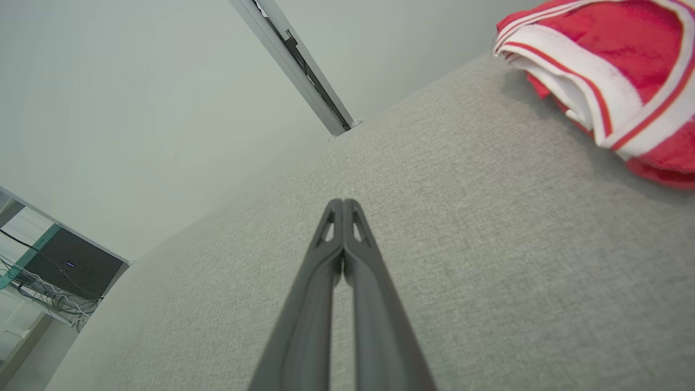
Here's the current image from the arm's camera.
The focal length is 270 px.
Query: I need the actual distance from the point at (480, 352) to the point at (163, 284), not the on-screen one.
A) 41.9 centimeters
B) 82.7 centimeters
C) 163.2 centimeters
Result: A
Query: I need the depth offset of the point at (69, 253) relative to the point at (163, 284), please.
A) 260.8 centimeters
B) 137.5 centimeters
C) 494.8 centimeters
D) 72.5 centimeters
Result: D
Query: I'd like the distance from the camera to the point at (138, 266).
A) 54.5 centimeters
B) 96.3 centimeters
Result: A
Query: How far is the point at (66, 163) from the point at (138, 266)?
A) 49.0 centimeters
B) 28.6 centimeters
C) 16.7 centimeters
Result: A
